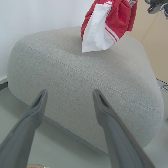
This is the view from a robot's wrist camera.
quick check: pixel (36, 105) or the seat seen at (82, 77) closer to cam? Pixel (36, 105).
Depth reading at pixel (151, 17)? 1243 millimetres.
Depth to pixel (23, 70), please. 348 millimetres.
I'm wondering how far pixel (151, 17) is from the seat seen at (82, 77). 1331 millimetres.
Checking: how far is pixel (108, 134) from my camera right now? 83 millimetres.
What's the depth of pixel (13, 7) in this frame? 409 millimetres.
